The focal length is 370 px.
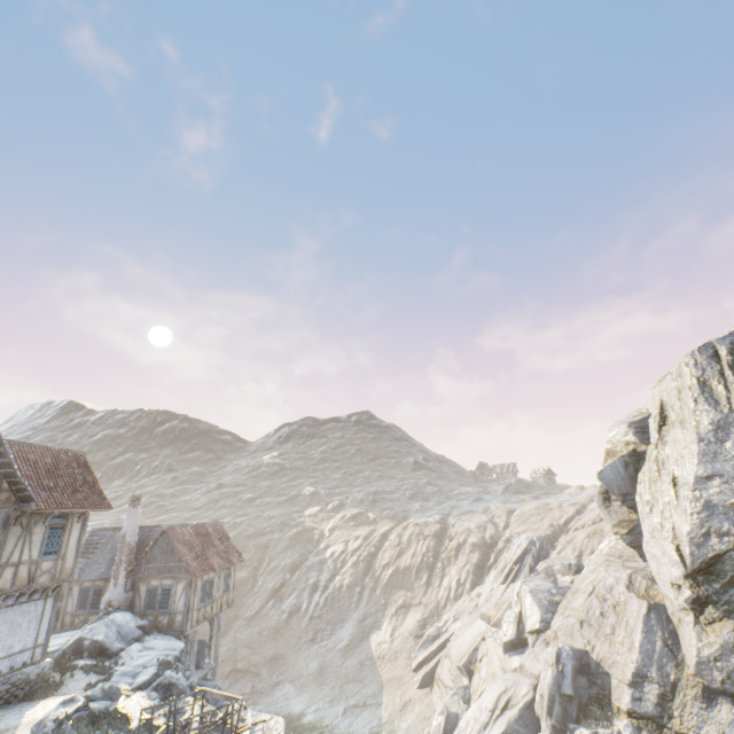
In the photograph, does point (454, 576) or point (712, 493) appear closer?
point (712, 493)

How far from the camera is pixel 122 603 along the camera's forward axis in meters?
22.7

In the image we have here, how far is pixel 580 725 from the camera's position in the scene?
730 inches

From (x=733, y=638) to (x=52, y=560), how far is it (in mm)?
28009

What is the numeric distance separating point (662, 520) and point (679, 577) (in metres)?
2.73

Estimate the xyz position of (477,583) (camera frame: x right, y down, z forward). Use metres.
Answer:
(13.20, 25.79, 43.78)

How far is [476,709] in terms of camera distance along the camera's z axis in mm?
23297

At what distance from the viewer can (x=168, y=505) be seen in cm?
7988

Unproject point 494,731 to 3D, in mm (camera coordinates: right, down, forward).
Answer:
(7236, 20603, 20766)

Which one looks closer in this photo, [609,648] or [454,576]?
[609,648]

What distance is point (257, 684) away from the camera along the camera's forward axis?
34500mm

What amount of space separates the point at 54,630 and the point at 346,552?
38.8m

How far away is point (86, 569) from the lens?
24.8 meters

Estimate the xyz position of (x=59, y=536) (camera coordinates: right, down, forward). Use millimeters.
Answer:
(-13700, 7526, 16328)

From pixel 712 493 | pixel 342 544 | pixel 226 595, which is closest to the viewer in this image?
pixel 712 493

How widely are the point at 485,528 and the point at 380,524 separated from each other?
19236 mm

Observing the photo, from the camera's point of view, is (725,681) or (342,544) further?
(342,544)

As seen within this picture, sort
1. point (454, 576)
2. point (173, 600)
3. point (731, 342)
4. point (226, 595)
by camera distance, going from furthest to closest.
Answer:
1. point (454, 576)
2. point (226, 595)
3. point (173, 600)
4. point (731, 342)

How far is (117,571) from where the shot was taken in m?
23.3

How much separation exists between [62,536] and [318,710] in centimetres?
2756

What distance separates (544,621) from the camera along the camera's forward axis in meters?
25.5

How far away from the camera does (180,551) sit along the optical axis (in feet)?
77.8

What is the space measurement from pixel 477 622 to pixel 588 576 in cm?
1153
